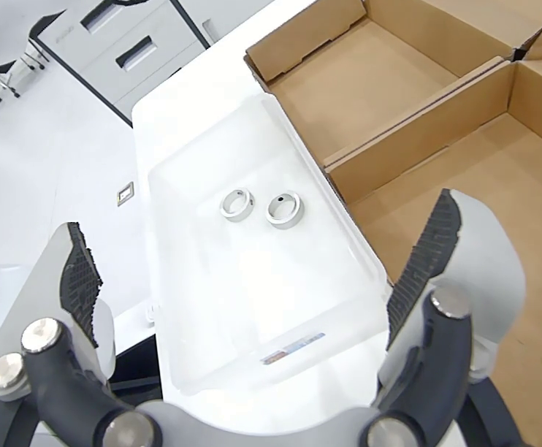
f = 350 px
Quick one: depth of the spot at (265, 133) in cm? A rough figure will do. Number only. 48
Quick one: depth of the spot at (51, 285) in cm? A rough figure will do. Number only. 9
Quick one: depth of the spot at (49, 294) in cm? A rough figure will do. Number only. 9
